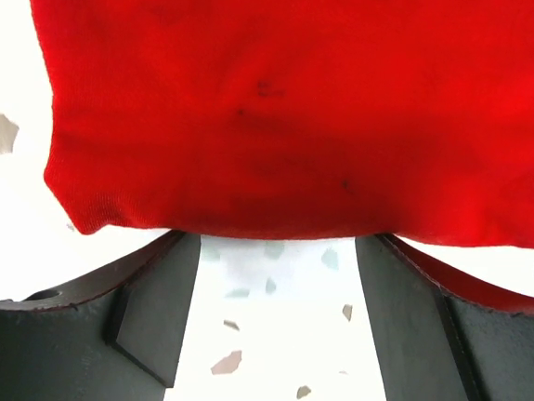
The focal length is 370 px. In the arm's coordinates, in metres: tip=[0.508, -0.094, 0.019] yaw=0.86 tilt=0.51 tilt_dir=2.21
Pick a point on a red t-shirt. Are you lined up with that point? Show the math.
Red t-shirt: at (291, 94)
Going straight down, the gripper lands at: (276, 227)
Gap right in the picture: about 0.003 m
Gap up in the picture: about 0.055 m
Picture right, in the arm's axes = (cos(yaw), sin(yaw)) = (cos(0.86), sin(0.86)) = (0.652, 0.758)
Picture up, in the arm's axes = (-sin(yaw), cos(yaw)) = (-0.758, 0.652)
Move = gap right * picture right + gap up * picture up = 0.003 * (0.652, 0.758) + 0.055 * (-0.758, 0.652) = (-0.040, 0.038) m
Target = tip + move = (0.508, -0.094) + (-0.040, 0.038) = (0.468, -0.056) m
Distance to move = sqrt((-0.040)^2 + 0.038^2) = 0.055 m
Lined up (within 0.02 m)? 0.055 >= 0.02, so no
